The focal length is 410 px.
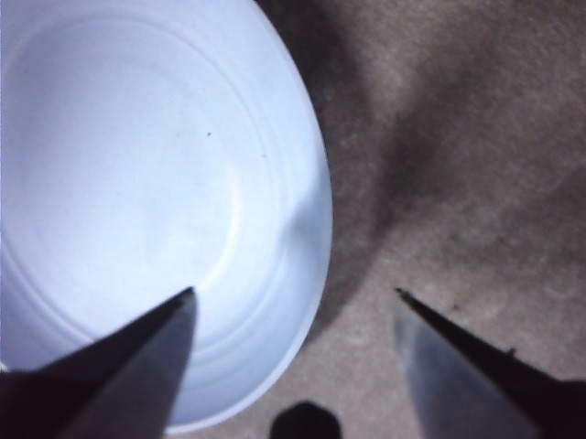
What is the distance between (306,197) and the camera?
0.143 m

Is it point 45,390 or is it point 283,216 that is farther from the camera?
point 283,216

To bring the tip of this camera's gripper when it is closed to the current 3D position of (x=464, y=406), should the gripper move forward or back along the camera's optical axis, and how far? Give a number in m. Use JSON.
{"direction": "back", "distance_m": 0.044}

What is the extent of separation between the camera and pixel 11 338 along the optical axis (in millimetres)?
200

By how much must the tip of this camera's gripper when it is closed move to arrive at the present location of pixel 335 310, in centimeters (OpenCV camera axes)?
(1.4, 1.2, 3.4)

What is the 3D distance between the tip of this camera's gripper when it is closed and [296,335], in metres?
0.021

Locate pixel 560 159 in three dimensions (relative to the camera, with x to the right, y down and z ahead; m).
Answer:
(0.083, -0.019, 0.132)

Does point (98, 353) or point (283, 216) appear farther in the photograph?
point (283, 216)

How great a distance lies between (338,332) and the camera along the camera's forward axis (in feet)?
0.557

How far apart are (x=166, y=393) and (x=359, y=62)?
118 mm

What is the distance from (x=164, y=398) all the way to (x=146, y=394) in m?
0.011

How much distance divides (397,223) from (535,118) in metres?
0.055

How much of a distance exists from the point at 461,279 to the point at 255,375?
0.283 feet

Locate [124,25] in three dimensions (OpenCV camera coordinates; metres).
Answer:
(-0.067, -0.074, 0.159)

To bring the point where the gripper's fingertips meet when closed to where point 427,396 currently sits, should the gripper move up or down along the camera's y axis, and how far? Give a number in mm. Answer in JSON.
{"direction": "down", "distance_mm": 20}

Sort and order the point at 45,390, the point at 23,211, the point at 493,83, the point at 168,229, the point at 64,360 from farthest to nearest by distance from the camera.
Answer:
the point at 23,211 → the point at 168,229 → the point at 493,83 → the point at 64,360 → the point at 45,390

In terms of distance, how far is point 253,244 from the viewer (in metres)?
0.168

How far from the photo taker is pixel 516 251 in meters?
0.142

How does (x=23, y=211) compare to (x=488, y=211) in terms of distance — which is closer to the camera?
(x=488, y=211)

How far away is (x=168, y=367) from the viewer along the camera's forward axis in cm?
10.5

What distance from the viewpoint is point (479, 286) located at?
0.149 meters

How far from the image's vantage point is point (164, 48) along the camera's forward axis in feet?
0.517

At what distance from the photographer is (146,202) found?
177 millimetres

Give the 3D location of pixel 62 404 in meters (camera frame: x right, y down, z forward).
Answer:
(-0.037, 0.029, 0.065)

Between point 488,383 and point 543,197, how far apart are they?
0.080 metres

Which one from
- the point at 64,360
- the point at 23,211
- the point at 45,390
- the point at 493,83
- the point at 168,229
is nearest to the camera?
the point at 45,390

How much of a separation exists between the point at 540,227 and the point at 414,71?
0.219 ft
